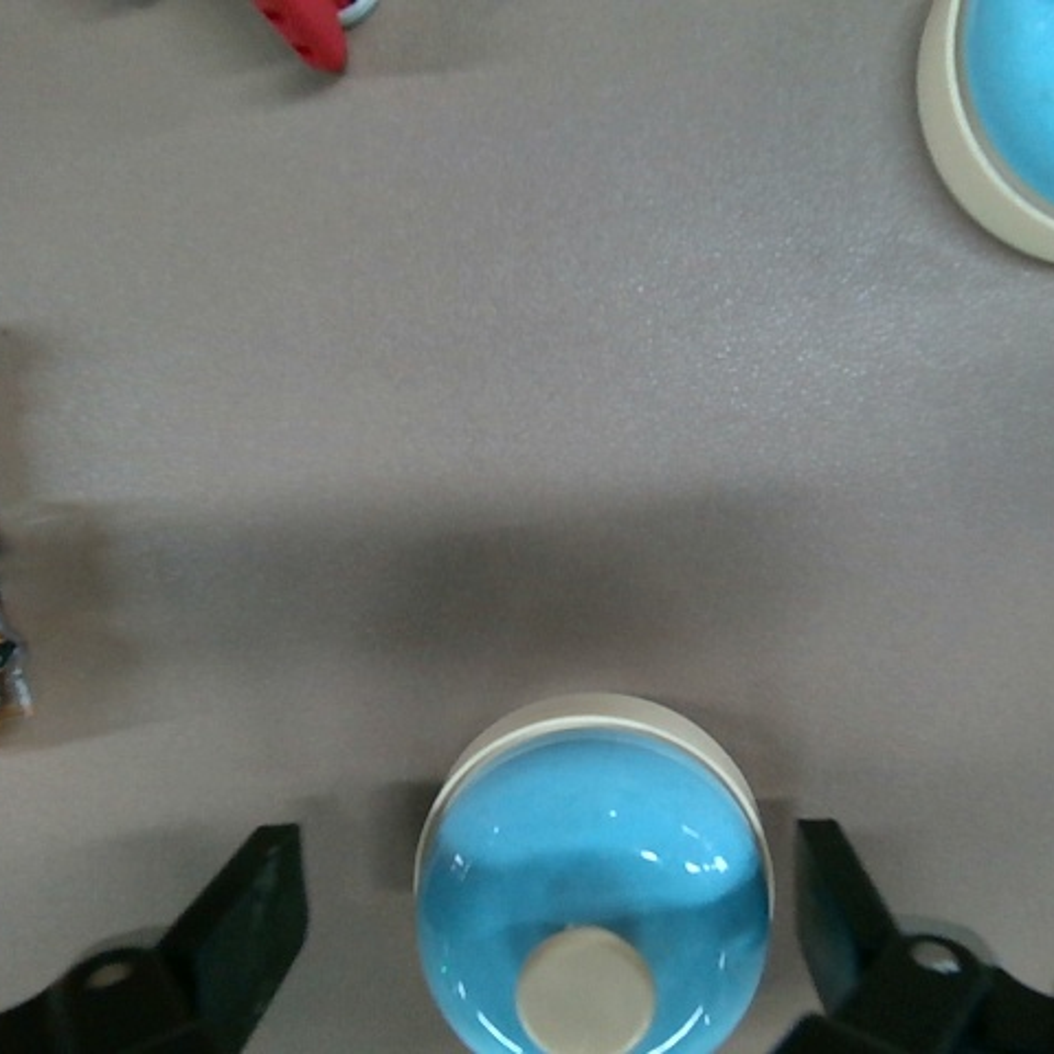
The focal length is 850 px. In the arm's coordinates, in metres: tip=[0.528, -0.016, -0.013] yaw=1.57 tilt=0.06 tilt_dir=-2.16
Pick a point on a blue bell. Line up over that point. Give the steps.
Blue bell: at (591, 879)
Spot straight below the gripper: (548, 839)
Gap right in the picture ≈ 0.011 m
Gap up in the picture ≈ 0.010 m (measured parallel to the ground, though from here the point appears below the landing spot)
Picture right, in the arm's axes = (cos(yaw), sin(yaw)) = (cos(1.57), sin(1.57)) = (0.001, 1.000)
Picture up, in the arm's axes = (-sin(yaw), cos(yaw)) = (-1.000, 0.001)
Move = gap right * picture right + gap up * picture up = 0.011 * (0.001, 1.000) + 0.010 * (-1.000, 0.001) = (-0.010, 0.011) m
Target = tip + move = (0.528, -0.016) + (-0.010, 0.011) = (0.518, -0.005) m
Length of the move = sqrt((-0.010)^2 + 0.011^2) = 0.015 m
Lined up to begin with (within 0.02 m)? 0.015 < 0.02, so yes
